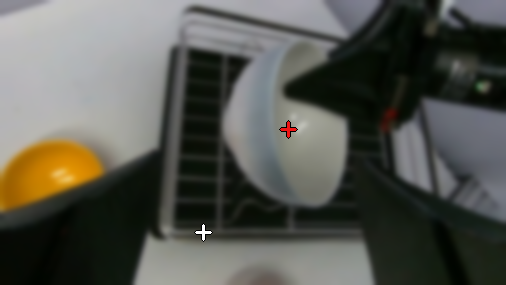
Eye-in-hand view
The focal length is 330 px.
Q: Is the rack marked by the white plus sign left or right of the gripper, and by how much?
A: 8.3 centimetres left.
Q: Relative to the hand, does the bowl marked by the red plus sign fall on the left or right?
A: Right.
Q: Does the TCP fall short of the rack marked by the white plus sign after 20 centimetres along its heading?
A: No.
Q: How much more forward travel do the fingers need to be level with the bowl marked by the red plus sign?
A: 9.9 centimetres.
